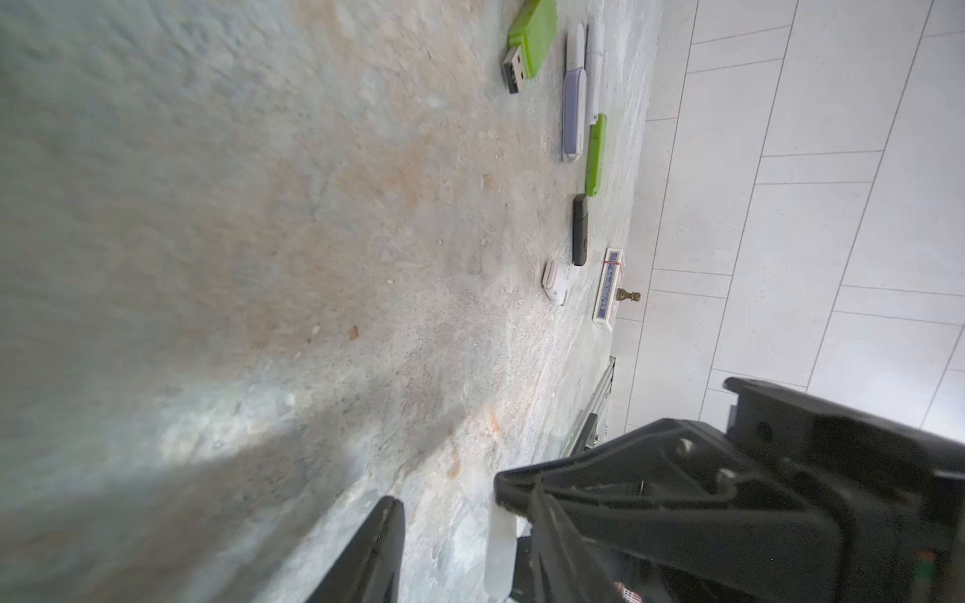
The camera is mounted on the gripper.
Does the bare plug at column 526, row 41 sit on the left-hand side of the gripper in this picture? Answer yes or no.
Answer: no
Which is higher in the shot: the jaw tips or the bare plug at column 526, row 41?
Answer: the bare plug at column 526, row 41
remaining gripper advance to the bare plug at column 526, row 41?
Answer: around 106 mm
